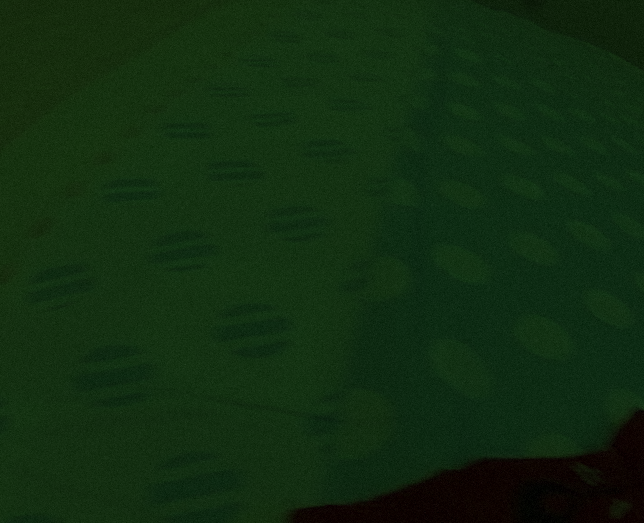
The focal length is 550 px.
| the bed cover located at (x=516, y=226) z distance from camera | 32.0 cm |
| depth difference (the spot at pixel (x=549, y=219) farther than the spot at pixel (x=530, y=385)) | 11.7 cm |
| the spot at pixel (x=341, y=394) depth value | 19.8 cm |
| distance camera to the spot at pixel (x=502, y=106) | 48.1 cm |
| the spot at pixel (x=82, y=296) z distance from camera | 21.5 cm |
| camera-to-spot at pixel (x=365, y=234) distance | 27.6 cm |
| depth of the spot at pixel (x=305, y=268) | 25.0 cm |
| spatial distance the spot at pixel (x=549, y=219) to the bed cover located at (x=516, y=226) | 3.4 cm |
